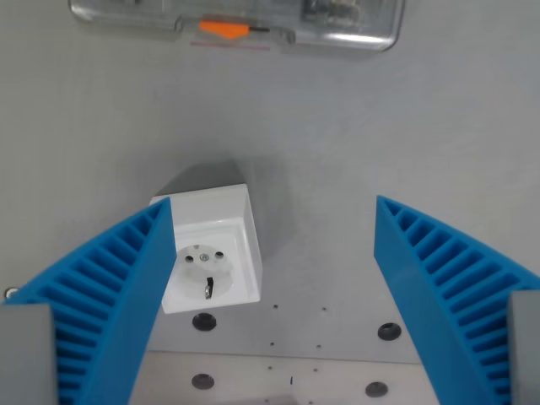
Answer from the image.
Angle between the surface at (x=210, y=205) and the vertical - 1 deg
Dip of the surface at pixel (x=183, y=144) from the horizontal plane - 0 deg
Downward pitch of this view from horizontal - 63 deg
